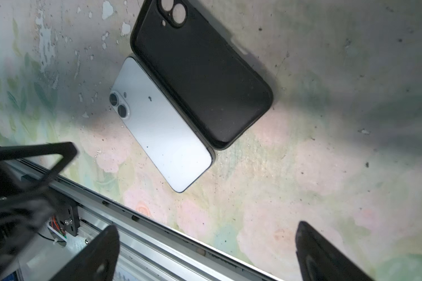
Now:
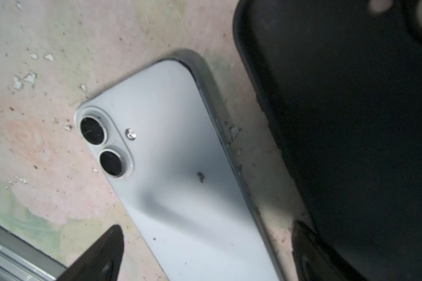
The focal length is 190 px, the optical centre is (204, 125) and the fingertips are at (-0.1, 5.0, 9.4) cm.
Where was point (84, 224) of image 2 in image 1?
[125, 164]
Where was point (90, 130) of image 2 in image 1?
[112, 100]
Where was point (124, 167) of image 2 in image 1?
[127, 112]
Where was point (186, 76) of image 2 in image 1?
[133, 60]
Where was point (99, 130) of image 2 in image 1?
[115, 98]
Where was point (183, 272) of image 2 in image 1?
[164, 163]
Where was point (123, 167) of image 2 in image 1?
[127, 112]
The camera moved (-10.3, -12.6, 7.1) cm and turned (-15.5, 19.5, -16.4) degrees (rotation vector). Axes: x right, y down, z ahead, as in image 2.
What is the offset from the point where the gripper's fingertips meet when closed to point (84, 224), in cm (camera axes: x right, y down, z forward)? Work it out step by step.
Same point in image 1: (125, 164)
Lens distortion: small
With the camera's turn undone = (125, 164) rotated by (15.5, -19.5, 16.4) degrees = (31, 75)
Parallax in y = 75 - 224 = -149 px
Pixels from centre = 75 - 125 = -50 px
Depth = (focal length * move down - pixels from centre * move ahead) / parallax = (190 * (-12.6) - (-50) * 7.1) / (-149) = (-2394 - (-355)) / (-149) = -2039 / (-149) = 13.7 cm
Right of the camera ≈ -8.7 cm
Down from the camera ≈ 6.7 cm
From the fingertips = (right, down, depth) - fingertips = (-8.7, 6.7, 13.7) - (-0.1, 5.0, 9.4) = (-8.6, 1.7, 4.3) cm
Between the fingers? no
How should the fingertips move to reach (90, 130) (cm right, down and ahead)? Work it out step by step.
Same point in image 1: (112, 100)
Lens distortion: small
With the camera's turn undone = (112, 100) rotated by (15.5, -19.5, 16.4) degrees = (20, -20)
Parallax in y = -20 - 130 = -150 px
Pixels from centre = -20 - 125 = -145 px
Depth = (focal length * move down - pixels from centre * move ahead) / parallax = (190 * (-12.6) - (-145) * 7.1) / (-150) = (-2394 - (-1029.5)) / (-150) = -1364.5 / (-150) = 9.1 cm
Right of the camera = (x - centre x) * depth / focal length = (90 - 204) * 9.1 / 190 = -5.5 cm
Down from the camera = (y - centre y) * depth / focal length = (130 - 125) * 9.1 / 190 = 0.2 cm
From the fingertips = (right, down, depth) - fingertips = (-5.5, 0.2, 9.1) - (-0.1, 5.0, 9.4) = (-5.4, -4.8, -0.3) cm
Between the fingers? no
